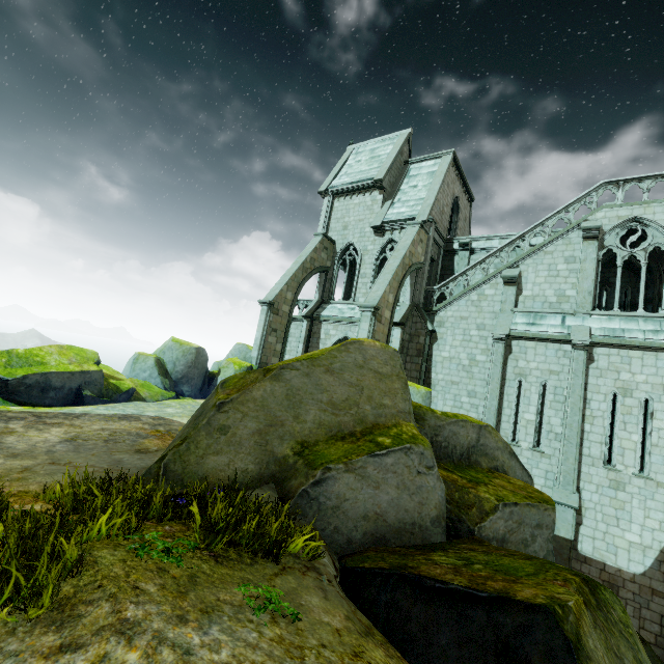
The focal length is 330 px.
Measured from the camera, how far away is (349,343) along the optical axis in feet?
25.3

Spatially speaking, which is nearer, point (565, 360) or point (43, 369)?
point (43, 369)

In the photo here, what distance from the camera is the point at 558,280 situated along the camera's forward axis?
16.4 m

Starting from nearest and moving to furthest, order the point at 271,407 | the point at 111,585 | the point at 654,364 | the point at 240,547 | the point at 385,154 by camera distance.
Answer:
the point at 111,585 < the point at 240,547 < the point at 271,407 < the point at 654,364 < the point at 385,154

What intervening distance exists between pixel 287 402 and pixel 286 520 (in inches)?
102

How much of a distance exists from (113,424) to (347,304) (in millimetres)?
15739

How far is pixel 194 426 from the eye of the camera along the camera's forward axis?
19.5 feet

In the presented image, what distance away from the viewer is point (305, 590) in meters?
3.12

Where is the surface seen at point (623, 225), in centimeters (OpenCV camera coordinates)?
(1345, -491, 1534)

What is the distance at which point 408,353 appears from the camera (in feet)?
63.2

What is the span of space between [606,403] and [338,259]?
1682 centimetres

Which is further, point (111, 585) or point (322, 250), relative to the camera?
point (322, 250)

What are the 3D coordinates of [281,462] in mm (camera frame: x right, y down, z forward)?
(-864, 2235, 5699)

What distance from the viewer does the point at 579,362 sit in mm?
14016

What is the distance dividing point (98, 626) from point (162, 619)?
13.4 inches

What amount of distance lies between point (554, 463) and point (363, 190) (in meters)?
19.7

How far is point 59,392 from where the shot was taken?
1045 cm

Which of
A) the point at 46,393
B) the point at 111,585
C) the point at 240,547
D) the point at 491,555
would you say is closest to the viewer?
the point at 111,585

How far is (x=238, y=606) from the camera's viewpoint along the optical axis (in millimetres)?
2486

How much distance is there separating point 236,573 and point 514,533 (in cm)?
569

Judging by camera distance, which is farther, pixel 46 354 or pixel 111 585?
pixel 46 354

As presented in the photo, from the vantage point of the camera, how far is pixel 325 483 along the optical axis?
16.6 ft

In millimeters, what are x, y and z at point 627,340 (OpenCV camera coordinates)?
(12058, 360, 13562)
